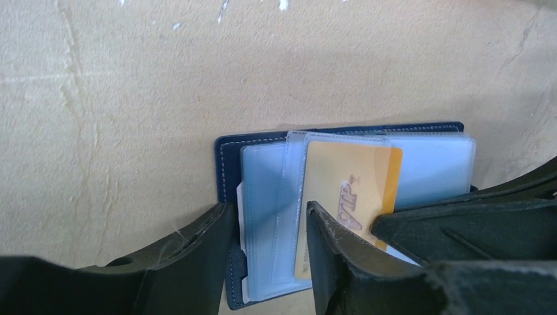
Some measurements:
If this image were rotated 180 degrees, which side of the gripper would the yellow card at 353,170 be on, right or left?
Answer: Left.
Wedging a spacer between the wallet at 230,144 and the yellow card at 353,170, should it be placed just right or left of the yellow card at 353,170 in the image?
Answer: Left.
